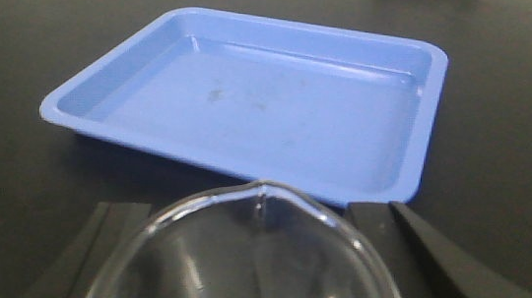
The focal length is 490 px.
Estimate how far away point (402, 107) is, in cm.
46.4
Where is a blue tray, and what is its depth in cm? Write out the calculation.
Pixel: (323, 110)
Edge pixels: (102, 58), (429, 135)
Apparent size = √((429 − 102)² + (135 − 58)²) = 336 px
True size ≈ 32.0 cm
Depth = focal length × true size ÷ apparent size = 490 × 32.0 ÷ 336 = 46.7 cm
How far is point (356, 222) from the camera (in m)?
0.11
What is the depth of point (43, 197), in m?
0.38
